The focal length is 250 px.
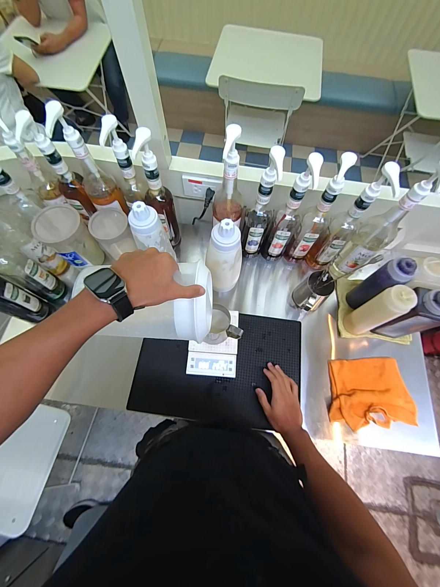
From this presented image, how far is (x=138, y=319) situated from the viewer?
0.430 metres

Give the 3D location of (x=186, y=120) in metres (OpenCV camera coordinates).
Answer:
(-0.282, -1.469, 2.089)

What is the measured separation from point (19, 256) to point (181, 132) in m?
2.052

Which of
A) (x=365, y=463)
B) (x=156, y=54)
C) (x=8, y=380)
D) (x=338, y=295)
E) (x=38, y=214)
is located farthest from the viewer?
(x=156, y=54)

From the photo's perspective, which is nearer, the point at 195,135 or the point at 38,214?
the point at 38,214

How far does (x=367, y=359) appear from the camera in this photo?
2.294 ft

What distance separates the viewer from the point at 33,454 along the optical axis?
90.0 cm

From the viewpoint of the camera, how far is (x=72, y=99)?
5.780 feet

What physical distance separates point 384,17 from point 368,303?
7.568 feet

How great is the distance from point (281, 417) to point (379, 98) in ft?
7.578

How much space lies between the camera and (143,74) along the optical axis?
1.517 feet

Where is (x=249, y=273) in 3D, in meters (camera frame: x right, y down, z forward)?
(0.109, -0.074, 0.915)

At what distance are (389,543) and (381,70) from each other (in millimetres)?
2788

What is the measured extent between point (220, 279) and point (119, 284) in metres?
0.382

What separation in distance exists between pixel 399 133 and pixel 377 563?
219.0 centimetres

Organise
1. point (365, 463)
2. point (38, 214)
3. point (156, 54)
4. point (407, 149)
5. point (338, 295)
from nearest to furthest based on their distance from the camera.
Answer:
point (38, 214) → point (338, 295) → point (365, 463) → point (407, 149) → point (156, 54)

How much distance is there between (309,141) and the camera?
208.4 centimetres

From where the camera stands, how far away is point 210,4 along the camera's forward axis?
1711mm

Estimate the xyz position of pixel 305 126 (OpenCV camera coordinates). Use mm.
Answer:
(697, -1369, 2010)

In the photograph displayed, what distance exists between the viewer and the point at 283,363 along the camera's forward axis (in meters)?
0.694

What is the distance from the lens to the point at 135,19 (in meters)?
0.396

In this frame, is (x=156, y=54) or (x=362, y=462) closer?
(x=362, y=462)
